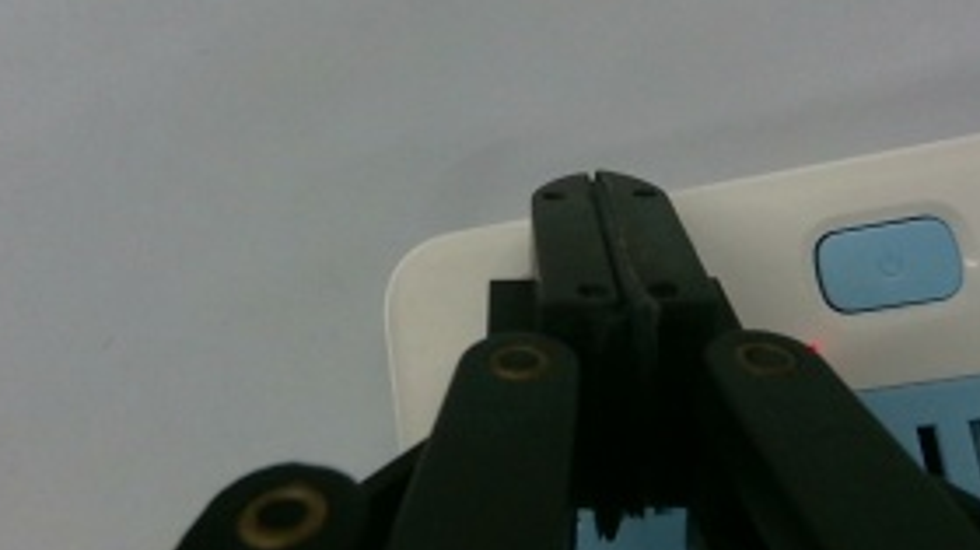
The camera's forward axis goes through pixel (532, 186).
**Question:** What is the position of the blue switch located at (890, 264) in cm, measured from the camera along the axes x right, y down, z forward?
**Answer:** (4.8, 1.1, 10.2)

